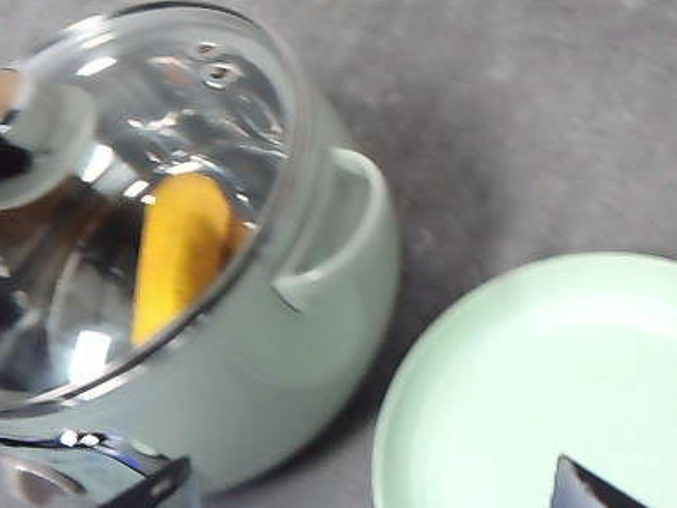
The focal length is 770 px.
In Hebrew reading order, which of the steamer near (x=313, y=332) or the corn near (x=183, y=254) would be read last?

the corn

To crop this photo so the steamer near (x=313, y=332) is cut out but the corn near (x=183, y=254) stays in, which side should be trimmed: left or right?

right

